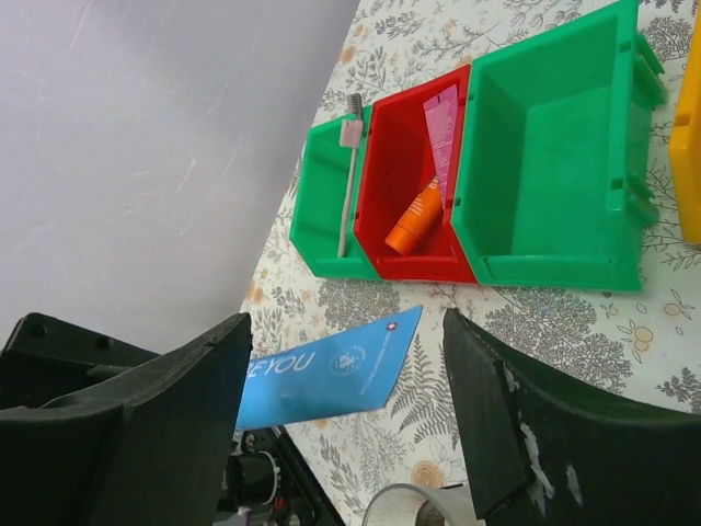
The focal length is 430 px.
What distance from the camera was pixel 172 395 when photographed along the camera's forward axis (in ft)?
0.276

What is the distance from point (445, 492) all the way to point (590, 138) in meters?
0.288

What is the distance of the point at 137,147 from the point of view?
0.628 meters

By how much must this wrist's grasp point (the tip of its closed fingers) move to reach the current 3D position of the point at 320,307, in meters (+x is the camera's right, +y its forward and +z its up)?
(-0.040, 0.433, -0.034)

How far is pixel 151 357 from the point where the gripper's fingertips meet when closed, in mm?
146

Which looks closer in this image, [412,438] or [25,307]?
[412,438]

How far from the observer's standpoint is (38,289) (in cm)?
62.8

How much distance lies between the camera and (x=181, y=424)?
8.8cm

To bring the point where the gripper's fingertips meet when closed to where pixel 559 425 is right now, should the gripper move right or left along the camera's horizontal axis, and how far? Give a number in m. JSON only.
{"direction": "right", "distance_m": 0.034}

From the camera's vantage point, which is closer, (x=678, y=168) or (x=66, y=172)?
(x=678, y=168)

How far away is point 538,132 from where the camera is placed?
379mm

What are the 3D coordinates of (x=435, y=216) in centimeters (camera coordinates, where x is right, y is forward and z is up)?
(8.3, 42.2, 5.0)

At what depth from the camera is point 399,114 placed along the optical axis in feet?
1.444

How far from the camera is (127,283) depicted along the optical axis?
27.34 inches

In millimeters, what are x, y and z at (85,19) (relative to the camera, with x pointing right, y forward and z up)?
(-337, 542, 316)

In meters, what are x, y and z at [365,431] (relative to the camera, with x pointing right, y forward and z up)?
(0.016, 0.472, -0.179)

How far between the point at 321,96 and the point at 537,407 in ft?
2.467

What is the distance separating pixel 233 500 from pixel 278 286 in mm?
299

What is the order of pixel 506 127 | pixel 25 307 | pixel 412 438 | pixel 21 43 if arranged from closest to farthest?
pixel 506 127 < pixel 412 438 < pixel 21 43 < pixel 25 307

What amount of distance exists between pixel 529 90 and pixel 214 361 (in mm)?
359

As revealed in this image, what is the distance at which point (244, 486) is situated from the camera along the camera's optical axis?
1.714 ft

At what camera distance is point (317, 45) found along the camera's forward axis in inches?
28.01

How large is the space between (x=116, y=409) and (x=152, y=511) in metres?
0.024

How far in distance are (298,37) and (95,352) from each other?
0.622 m

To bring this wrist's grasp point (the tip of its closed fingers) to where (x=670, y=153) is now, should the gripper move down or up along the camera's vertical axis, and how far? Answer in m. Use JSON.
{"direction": "up", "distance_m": 0.082}

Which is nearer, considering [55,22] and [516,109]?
[516,109]

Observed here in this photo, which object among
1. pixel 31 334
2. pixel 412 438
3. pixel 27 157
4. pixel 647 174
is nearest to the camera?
pixel 31 334
